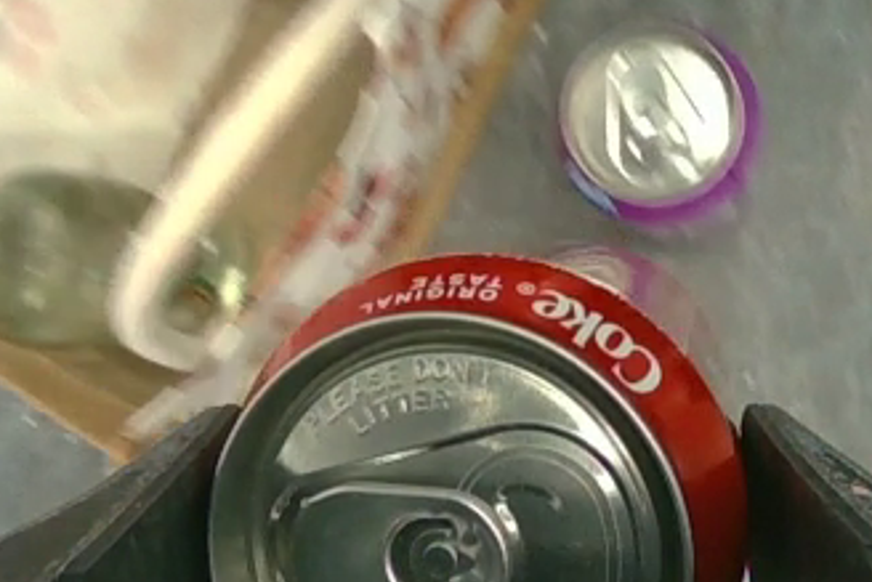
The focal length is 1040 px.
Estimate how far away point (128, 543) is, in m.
0.095
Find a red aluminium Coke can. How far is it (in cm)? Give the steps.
Location: (477, 516)
Opposite edges: (211, 527), (745, 527)
Size in pixels = 745 - 211 = 534 px
True size ≈ 6.2 cm
Depth = focal length × true size / size in pixels = 1040 × 6.2 / 534 = 12.1 cm
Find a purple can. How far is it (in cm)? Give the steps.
Location: (660, 112)
Opposite edges: (659, 22), (659, 229)
Size in pixels = 229 - 22 = 207 px
True size ≈ 6.4 cm
Depth = focal length × true size / size in pixels = 1040 × 6.4 / 207 = 32.2 cm
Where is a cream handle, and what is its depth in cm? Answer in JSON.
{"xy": [312, 46], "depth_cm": 23.5}
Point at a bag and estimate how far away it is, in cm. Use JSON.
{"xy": [240, 11], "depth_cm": 47.0}
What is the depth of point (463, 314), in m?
0.116
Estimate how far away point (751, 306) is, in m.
0.420
